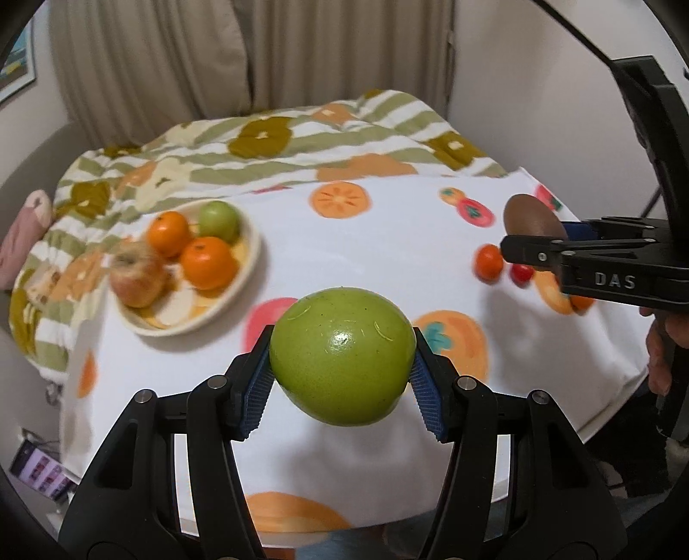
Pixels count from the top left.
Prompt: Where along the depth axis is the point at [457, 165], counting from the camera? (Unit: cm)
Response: 75.1 centimetres.

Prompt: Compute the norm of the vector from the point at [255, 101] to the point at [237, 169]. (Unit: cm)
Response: 54.6 centimetres.

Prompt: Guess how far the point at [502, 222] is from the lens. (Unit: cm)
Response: 33.4 centimetres.

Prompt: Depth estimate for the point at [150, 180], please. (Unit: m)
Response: 0.760 metres.

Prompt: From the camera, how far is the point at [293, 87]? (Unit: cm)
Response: 108.8 centimetres.

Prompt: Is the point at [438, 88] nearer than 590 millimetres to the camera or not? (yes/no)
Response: No.

